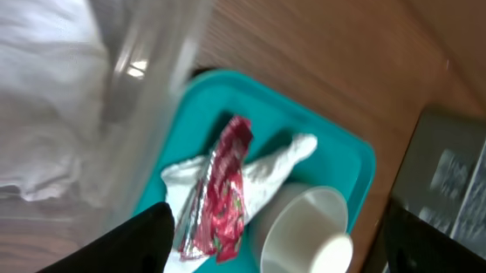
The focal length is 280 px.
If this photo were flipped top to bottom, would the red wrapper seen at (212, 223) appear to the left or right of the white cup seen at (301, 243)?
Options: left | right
left
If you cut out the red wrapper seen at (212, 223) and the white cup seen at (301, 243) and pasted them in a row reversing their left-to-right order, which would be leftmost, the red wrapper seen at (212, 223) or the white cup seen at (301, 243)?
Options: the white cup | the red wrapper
the white cup
